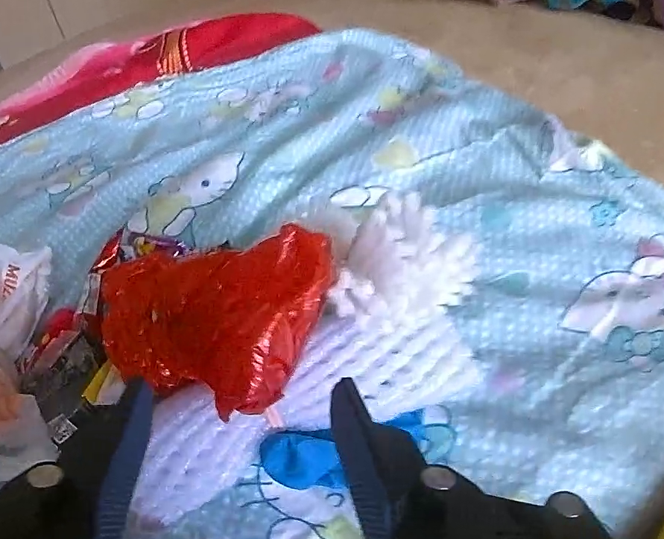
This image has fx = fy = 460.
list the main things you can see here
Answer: patterned blanket, crinkly red plastic, white foam-like netting, small blue item, assorted wrappers, red fabric, dark gripper fingers
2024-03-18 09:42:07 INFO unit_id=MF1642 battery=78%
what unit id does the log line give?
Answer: the unit id in the log line is MF1642.
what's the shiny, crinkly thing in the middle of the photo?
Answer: it's a crumpled piece of red plastic or foil, maybe a bag or wrapper.
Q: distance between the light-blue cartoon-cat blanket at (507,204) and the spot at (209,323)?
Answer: 0.217 metres
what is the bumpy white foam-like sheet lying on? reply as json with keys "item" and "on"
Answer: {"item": "bumpy white foam-like sheet", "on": "light blue patterned blanket"}
